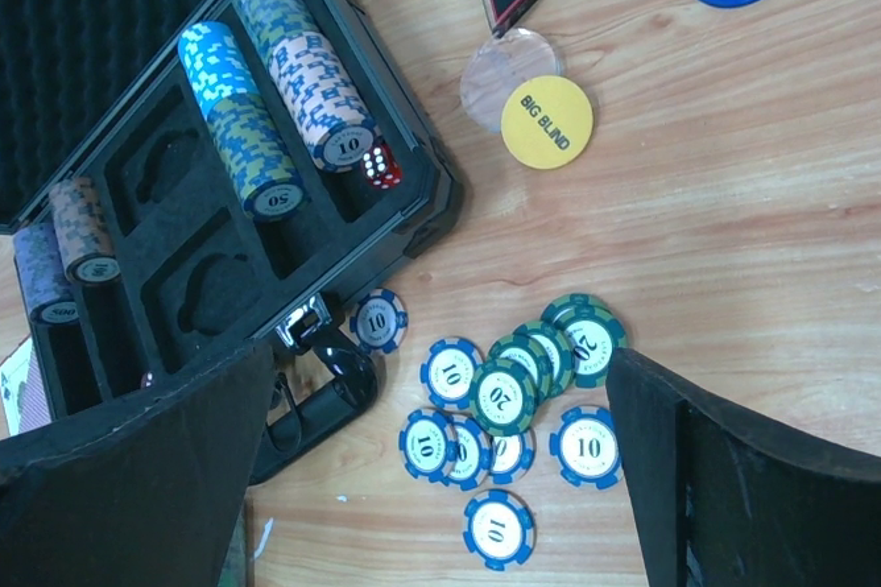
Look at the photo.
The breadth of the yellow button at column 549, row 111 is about 4.8 cm.
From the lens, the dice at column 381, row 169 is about 29.4 cm away.
